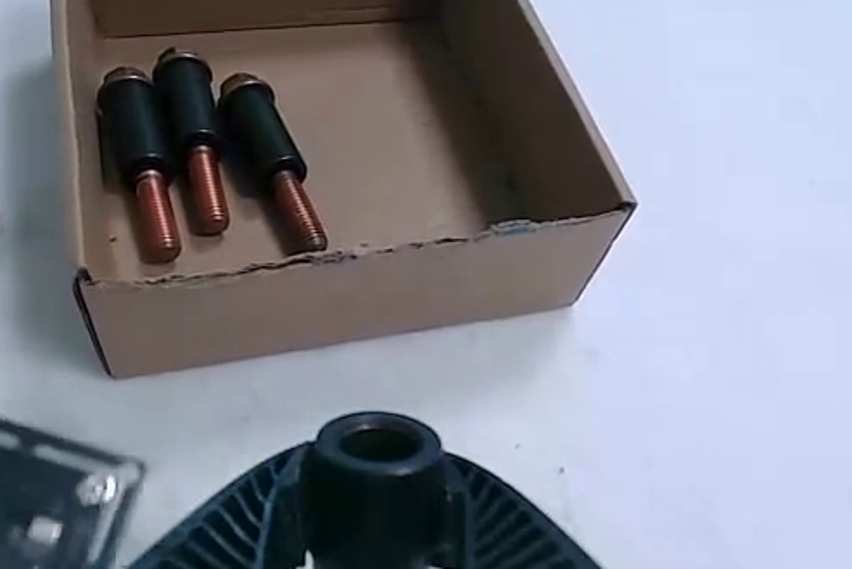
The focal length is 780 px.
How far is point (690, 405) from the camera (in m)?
0.25
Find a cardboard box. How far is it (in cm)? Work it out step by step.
Location: (358, 301)
Edges: (66, 155), (588, 110)
Apparent span = √((588 − 66)² + (155 − 110)²) = 524 px
Real span ≈ 14.8 cm
Depth = focal length × real span ÷ apparent span = 780 × 14.8 ÷ 524 = 22.0 cm
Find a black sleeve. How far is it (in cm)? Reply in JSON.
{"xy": [374, 538], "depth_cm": 12.0}
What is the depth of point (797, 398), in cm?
25.3
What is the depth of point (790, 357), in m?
0.26
